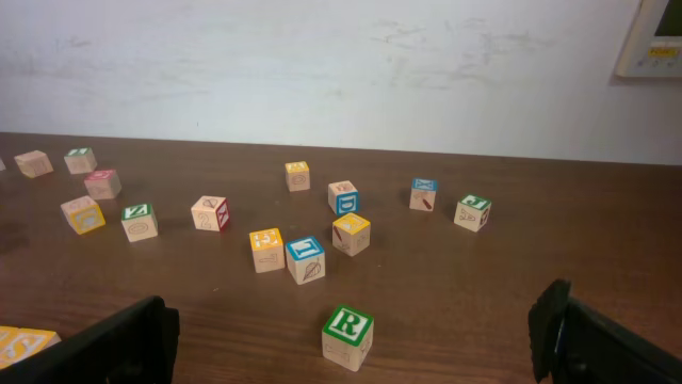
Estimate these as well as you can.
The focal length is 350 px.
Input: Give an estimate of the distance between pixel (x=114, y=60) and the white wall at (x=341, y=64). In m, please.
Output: 0.400 meters
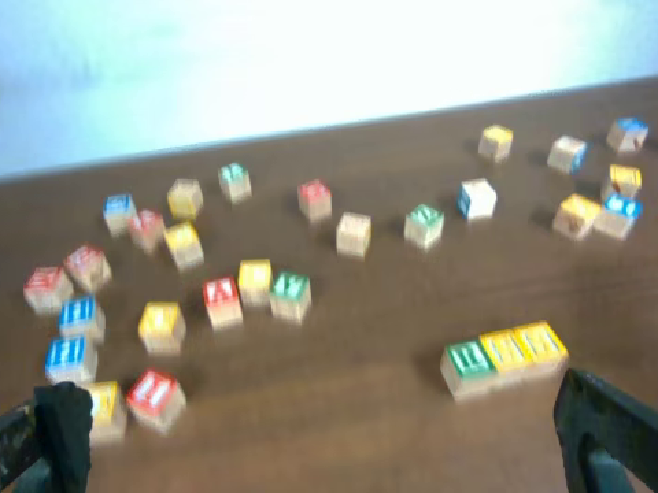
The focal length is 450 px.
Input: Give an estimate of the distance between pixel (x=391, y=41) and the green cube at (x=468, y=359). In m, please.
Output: 0.474 meters
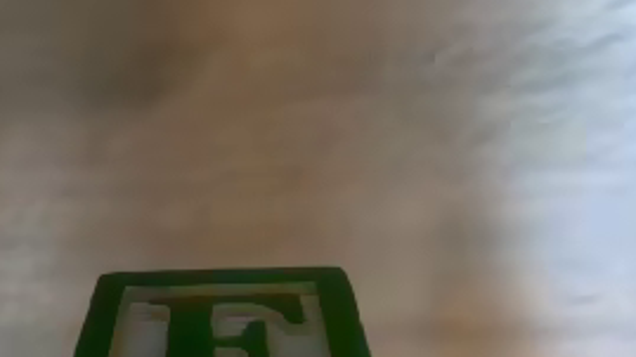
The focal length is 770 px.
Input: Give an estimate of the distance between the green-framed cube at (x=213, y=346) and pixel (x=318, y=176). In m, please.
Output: 0.047 meters
